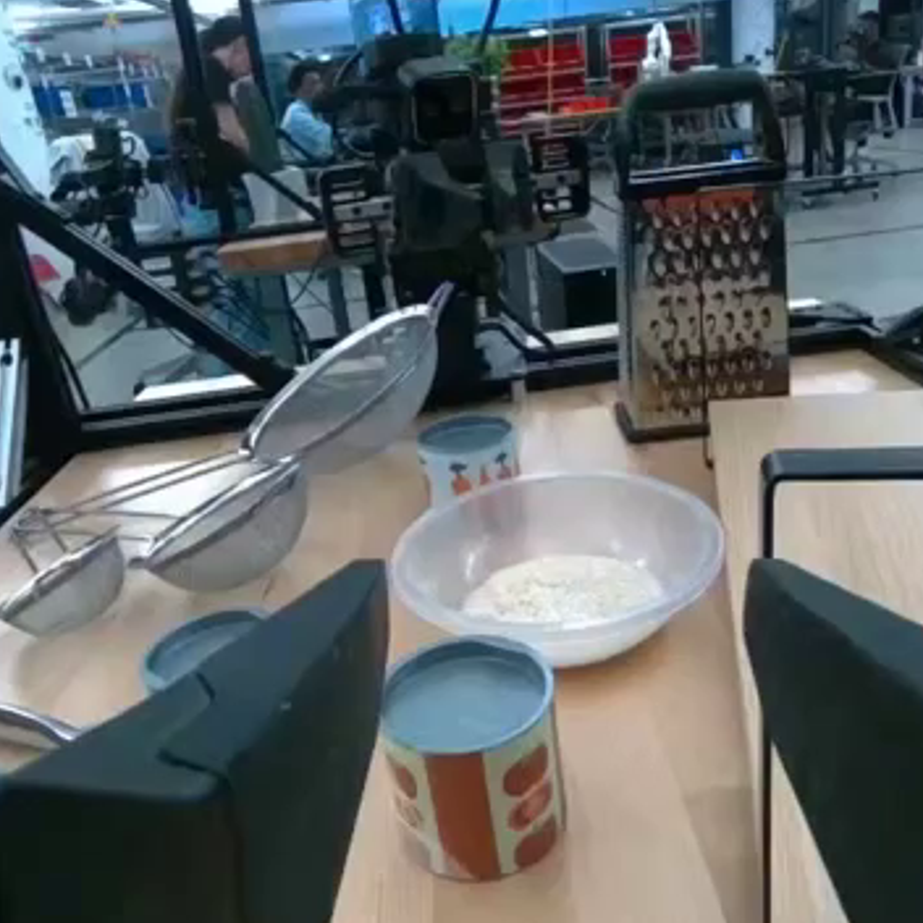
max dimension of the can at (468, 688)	3.3 in
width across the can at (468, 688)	2.2 in
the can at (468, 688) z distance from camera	11.9 in
